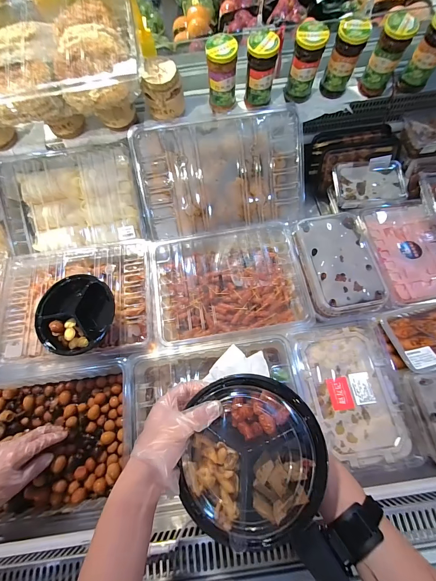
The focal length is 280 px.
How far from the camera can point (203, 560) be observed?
1.250 ft

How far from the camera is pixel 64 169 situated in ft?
2.31

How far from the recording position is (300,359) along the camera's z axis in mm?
599

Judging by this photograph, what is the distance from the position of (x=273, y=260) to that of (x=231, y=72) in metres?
0.42

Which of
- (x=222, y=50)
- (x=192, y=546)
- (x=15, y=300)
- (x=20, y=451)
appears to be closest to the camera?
(x=192, y=546)

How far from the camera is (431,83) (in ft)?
2.48

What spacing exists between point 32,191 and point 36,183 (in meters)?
0.02

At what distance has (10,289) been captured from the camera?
677 millimetres

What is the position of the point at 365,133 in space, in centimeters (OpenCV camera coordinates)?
(39.1, -41.5, 75.2)

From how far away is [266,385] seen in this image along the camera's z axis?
34.9 cm

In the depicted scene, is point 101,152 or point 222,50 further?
point 101,152

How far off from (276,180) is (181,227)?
0.849ft

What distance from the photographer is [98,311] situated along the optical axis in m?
0.64

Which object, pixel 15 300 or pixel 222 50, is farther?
pixel 15 300

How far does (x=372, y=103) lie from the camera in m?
0.71

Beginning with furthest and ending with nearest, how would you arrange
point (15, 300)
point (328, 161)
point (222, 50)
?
point (328, 161)
point (15, 300)
point (222, 50)

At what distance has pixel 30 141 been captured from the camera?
2.320 feet

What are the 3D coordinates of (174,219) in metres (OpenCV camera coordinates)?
(-0.109, -0.177, 0.712)

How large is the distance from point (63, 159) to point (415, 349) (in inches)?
35.78

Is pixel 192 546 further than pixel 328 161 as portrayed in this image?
No

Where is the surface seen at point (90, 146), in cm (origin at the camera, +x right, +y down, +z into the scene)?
(-31.5, -35.7, 70.4)

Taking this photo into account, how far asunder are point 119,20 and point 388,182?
70.3 centimetres

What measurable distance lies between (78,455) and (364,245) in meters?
0.77
